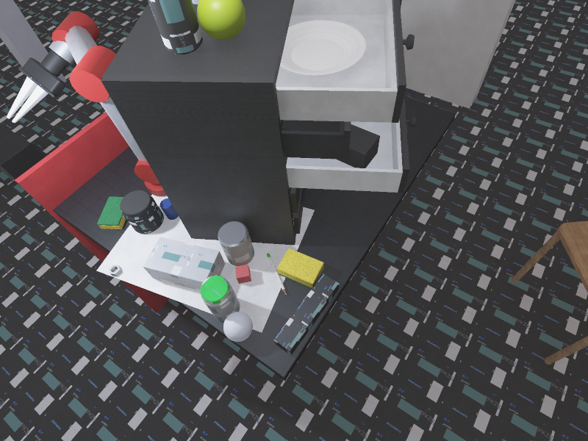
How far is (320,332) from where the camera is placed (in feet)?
5.708

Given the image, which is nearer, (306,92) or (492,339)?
(306,92)

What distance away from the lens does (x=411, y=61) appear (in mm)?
2486

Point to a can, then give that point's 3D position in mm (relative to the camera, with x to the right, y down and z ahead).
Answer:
[236,243], at (-138, 55, 894)

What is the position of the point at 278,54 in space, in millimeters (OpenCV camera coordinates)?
(-27, -280, 630)

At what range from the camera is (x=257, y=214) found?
903mm

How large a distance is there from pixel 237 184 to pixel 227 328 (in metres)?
0.320

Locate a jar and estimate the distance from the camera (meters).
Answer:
(142, 212), 0.988 meters

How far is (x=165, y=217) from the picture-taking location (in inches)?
42.92

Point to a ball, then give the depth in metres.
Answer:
(237, 326), 0.828 metres

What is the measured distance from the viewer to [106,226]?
42.11 inches

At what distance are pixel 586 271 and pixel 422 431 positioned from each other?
859 millimetres

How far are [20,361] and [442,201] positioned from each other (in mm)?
2277

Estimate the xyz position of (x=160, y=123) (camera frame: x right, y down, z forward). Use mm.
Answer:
(-245, -177, 689)

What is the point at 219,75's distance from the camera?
0.609 metres

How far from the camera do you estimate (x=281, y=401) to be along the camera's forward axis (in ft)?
5.212

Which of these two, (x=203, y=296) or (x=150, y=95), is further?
(x=203, y=296)

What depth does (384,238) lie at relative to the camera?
1.994 metres

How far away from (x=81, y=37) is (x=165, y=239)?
534mm

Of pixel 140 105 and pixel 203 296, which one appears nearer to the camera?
pixel 140 105

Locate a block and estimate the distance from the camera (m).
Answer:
(242, 273), 0.935 m
